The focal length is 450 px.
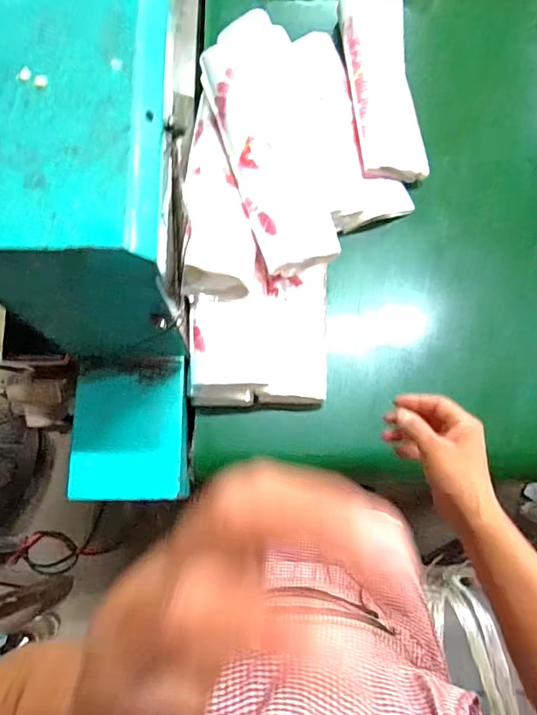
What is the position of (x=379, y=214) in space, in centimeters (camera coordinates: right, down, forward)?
(15.4, -19.8, 65.1)

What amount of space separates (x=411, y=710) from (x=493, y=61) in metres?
0.850

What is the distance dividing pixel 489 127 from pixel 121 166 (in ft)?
2.025

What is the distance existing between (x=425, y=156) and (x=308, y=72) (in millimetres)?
199

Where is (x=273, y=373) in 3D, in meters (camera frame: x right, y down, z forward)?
(0.006, 0.022, 0.567)

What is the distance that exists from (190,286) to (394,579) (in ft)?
1.409

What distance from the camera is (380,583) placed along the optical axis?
53.7 cm

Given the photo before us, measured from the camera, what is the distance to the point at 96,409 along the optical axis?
505 mm

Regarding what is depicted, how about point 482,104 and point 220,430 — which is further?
point 482,104

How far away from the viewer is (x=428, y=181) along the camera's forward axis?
2.229ft

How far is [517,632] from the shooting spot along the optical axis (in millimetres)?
346

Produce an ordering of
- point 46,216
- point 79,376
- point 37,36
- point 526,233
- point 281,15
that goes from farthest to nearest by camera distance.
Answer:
point 281,15, point 526,233, point 79,376, point 37,36, point 46,216

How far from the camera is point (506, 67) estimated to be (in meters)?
0.735

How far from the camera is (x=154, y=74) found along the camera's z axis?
0.322 m

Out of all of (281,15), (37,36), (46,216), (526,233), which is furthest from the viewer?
(281,15)

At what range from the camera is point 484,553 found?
36.2 centimetres

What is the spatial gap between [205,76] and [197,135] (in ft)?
0.270

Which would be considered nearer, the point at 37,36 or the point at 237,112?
the point at 37,36

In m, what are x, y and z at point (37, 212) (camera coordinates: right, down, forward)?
(-0.142, -0.088, 0.282)

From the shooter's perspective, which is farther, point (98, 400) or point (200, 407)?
point (200, 407)

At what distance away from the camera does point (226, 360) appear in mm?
553

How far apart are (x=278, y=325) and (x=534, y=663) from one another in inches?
16.54

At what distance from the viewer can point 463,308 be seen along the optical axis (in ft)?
2.091
